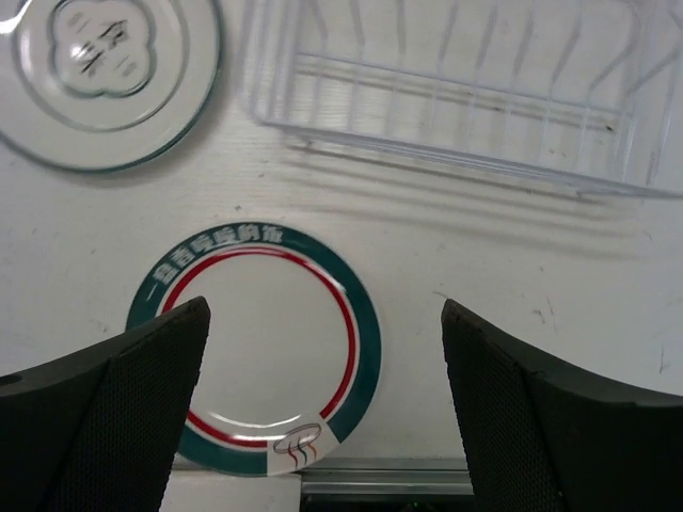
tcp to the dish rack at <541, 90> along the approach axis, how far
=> Close to 0.25 meters.
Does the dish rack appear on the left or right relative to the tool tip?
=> I'd say right.
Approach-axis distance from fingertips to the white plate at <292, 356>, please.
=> Roughly 0.08 meters ahead of the tips.
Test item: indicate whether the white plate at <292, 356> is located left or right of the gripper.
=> I'm going with left.
